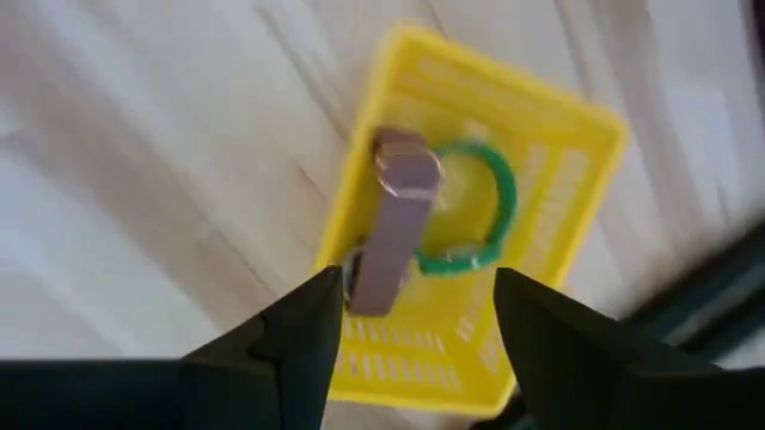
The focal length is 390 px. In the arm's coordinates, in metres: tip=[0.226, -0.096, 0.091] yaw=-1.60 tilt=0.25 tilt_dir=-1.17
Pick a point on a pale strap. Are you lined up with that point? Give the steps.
Pale strap: pixel (392, 227)
Where the gripper would land: (375, 225)
Error right in the image: about 0.008 m
Error up in the image: about -0.003 m
Image right, in the arm's axes = (cos(yaw), sin(yaw)) = (cos(-1.60), sin(-1.60)) = (-0.029, -1.000)
Image up, in the arm's axes = (-sin(yaw), cos(yaw)) = (1.000, -0.029)
Move = error right * image right + error up * image up = 0.008 * (-0.029, -1.000) + (-0.003) * (1.000, -0.029) = (-0.003, -0.008) m
Target = tip + move = (0.226, -0.096) + (-0.003, -0.008) = (0.223, -0.104) m
Distance to move = sqrt((-0.003)^2 + (-0.008)^2) = 0.009 m
Lined up (within 0.02 m)? 0.009 < 0.02, so yes
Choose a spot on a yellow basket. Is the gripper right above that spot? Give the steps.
Yellow basket: pixel (562, 179)
Where the gripper would land: (375, 225)
Error right in the image: about 0.097 m
Error up in the image: about 0.016 m
Image right, in the arm's axes = (cos(yaw), sin(yaw)) = (cos(-1.60), sin(-1.60)) = (-0.029, -1.000)
Image up, in the arm's axes = (-sin(yaw), cos(yaw)) = (1.000, -0.029)
Move = error right * image right + error up * image up = 0.097 * (-0.029, -1.000) + 0.016 * (1.000, -0.029) = (0.013, -0.097) m
Target = tip + move = (0.226, -0.096) + (0.013, -0.097) = (0.239, -0.193) m
Distance to move = sqrt(0.013^2 + (-0.097)^2) = 0.098 m
Lined up (within 0.02 m)? 0.098 >= 0.02, so no
